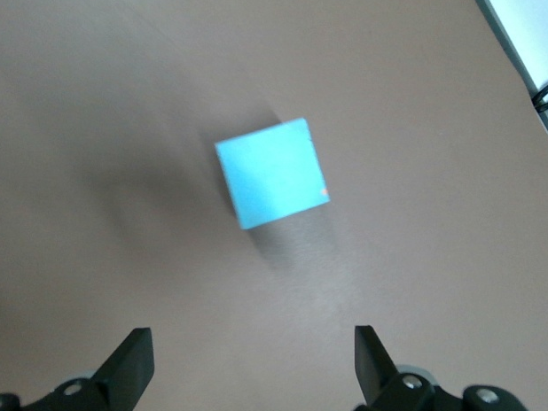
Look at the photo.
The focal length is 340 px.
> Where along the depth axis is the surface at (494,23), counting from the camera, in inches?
11.8 in or so.
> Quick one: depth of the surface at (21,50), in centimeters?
Roughly 25.5 cm from the viewpoint.
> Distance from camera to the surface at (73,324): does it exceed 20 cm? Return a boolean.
True
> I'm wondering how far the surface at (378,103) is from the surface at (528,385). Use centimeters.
Just about 29.7 cm.
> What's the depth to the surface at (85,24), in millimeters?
Somewhere near 260 mm.
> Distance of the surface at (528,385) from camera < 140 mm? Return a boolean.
False
